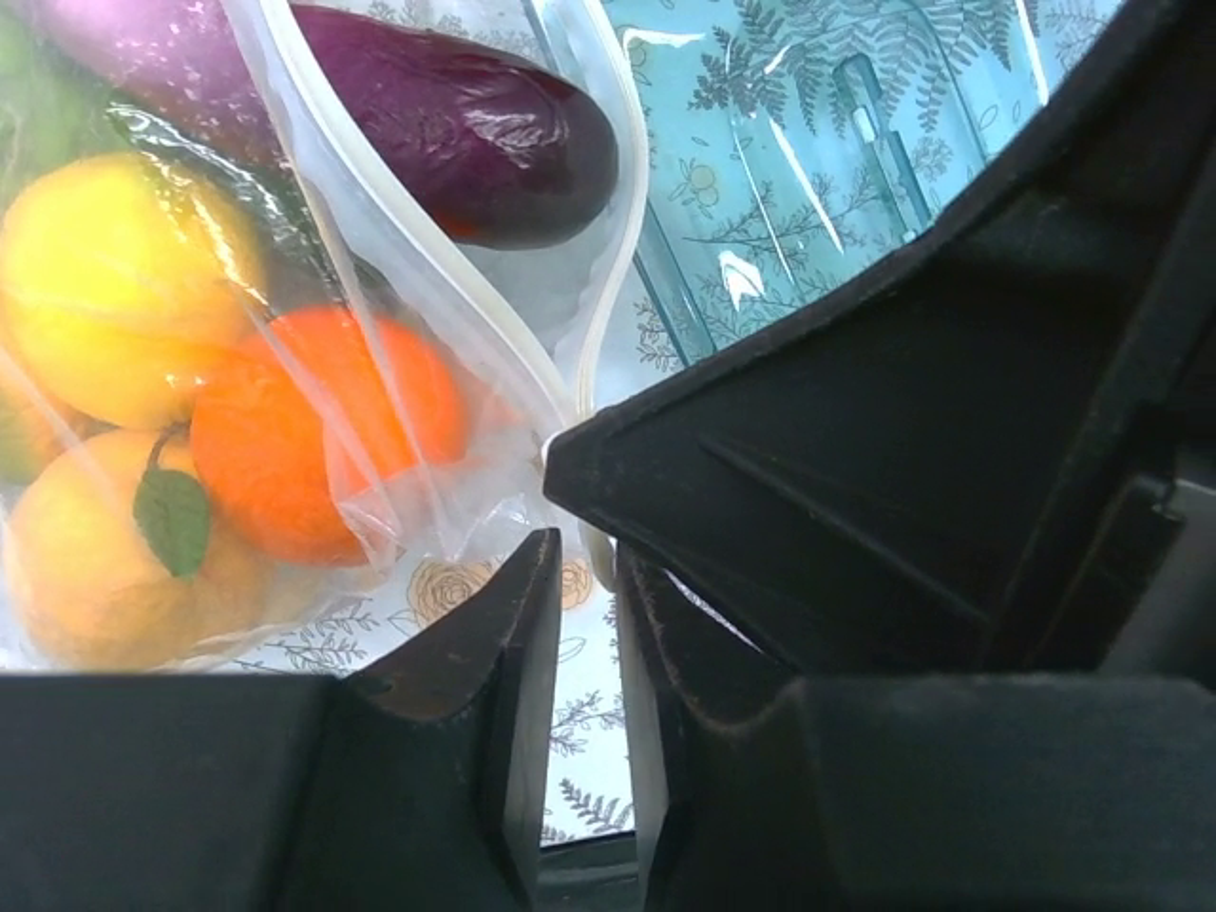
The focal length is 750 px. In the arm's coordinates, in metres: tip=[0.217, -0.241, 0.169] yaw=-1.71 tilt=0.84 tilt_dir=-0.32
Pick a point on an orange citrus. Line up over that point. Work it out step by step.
Orange citrus: at (272, 432)
Going straight down, the gripper lands at: (516, 486)
Error right in the picture ≈ -0.072 m
Error up in the picture ≈ 0.023 m
Picture right, in the arm's axes = (cos(yaw), sin(yaw)) = (cos(-1.71), sin(-1.71)) = (-0.139, -0.990)
Picture up, in the arm's axes = (-sin(yaw), cos(yaw)) = (0.990, -0.139)
Move = error right × picture right + error up × picture up = -0.072 × (-0.139, -0.990) + 0.023 × (0.990, -0.139) = (0.033, 0.068) m
Goal = tip + move = (0.217, -0.241) + (0.033, 0.068) = (0.250, -0.173) m
Distance to move = √(0.033² + 0.068²) = 0.076 m
Lined up already (within 0.02 m)? 0.076 ≥ 0.02, so no
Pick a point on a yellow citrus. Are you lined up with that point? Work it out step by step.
Yellow citrus: at (133, 280)
Going straight down, the gripper lands at: (516, 486)
Error right in the picture ≈ -0.106 m
Error up in the picture ≈ 0.062 m
Picture right, in the arm's axes = (cos(yaw), sin(yaw)) = (cos(-1.71), sin(-1.71)) = (-0.139, -0.990)
Picture up, in the arm's axes = (-sin(yaw), cos(yaw)) = (0.990, -0.139)
Move = error right × picture right + error up × picture up = -0.106 × (-0.139, -0.990) + 0.062 × (0.990, -0.139) = (0.076, 0.096) m
Goal = tip + move = (0.217, -0.241) + (0.076, 0.096) = (0.293, -0.145) m
Distance to move = √(0.076² + 0.096²) = 0.122 m
Lined up (within 0.02 m)? 0.122 ≥ 0.02, so no
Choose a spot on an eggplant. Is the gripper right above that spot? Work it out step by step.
Eggplant: at (496, 143)
Going straight down, the gripper lands at: (516, 486)
Error right in the picture ≈ -0.015 m
Error up in the picture ≈ 0.088 m
Picture right, in the arm's axes = (cos(yaw), sin(yaw)) = (cos(-1.71), sin(-1.71)) = (-0.139, -0.990)
Picture up, in the arm's axes = (-sin(yaw), cos(yaw)) = (0.990, -0.139)
Move = error right × picture right + error up × picture up = -0.015 × (-0.139, -0.990) + 0.088 × (0.990, -0.139) = (0.089, 0.003) m
Goal = tip + move = (0.217, -0.241) + (0.089, 0.003) = (0.306, -0.238) m
Distance to move = √(0.089² + 0.003²) = 0.089 m
Lined up (within 0.02 m)? 0.089 ≥ 0.02, so no
